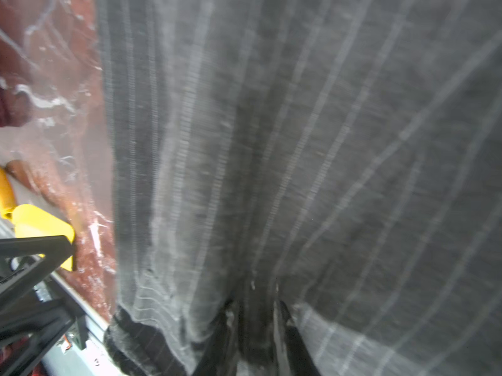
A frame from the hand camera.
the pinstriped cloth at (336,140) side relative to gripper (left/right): right
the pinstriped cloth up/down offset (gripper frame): up 6.8 centimetres
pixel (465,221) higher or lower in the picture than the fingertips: higher
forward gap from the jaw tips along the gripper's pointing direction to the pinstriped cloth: 1.3 centimetres
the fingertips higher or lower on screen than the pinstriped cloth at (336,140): lower
